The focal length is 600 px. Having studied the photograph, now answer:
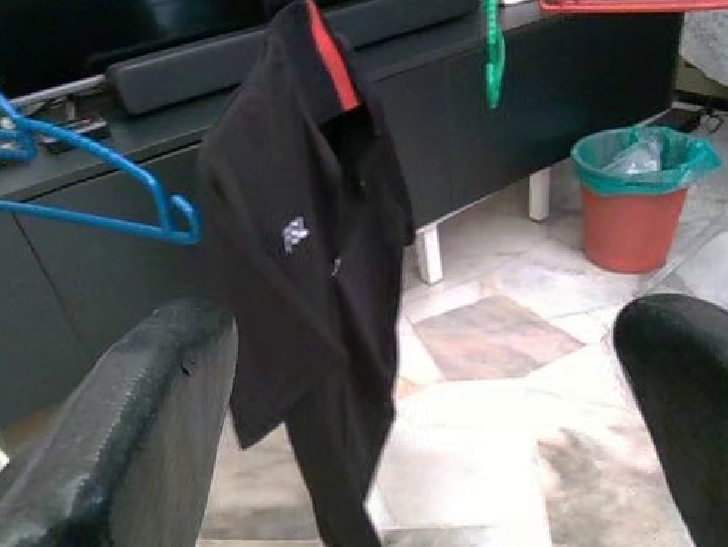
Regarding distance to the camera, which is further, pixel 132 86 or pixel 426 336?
pixel 426 336

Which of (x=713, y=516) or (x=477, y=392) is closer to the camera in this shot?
(x=713, y=516)

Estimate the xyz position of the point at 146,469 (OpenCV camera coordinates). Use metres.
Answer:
(-0.023, 0.021, 0.065)

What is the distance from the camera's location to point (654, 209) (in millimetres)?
1186

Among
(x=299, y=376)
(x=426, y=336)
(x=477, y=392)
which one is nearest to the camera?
(x=299, y=376)

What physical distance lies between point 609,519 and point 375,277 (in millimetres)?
516

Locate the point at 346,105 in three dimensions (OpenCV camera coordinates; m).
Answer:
(-0.015, -0.148, 0.537)

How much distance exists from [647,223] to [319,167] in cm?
93.4

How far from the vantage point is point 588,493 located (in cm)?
88.3

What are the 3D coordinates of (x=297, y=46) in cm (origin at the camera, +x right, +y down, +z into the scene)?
(-5.3, -18.5, 49.5)

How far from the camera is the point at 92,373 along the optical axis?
0.238 feet

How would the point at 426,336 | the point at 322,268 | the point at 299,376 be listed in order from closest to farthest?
1. the point at 299,376
2. the point at 322,268
3. the point at 426,336

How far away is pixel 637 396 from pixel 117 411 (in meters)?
0.078

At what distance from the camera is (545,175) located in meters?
1.482

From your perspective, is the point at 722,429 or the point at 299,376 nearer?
the point at 722,429

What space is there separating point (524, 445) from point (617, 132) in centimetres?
76.8

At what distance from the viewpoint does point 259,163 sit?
0.443m

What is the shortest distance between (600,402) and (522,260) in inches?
18.50

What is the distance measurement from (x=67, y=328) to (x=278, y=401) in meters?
0.568

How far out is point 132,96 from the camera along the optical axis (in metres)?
0.957

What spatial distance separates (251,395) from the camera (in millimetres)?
446

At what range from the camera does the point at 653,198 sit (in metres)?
1.168

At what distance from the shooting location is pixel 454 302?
1321 millimetres
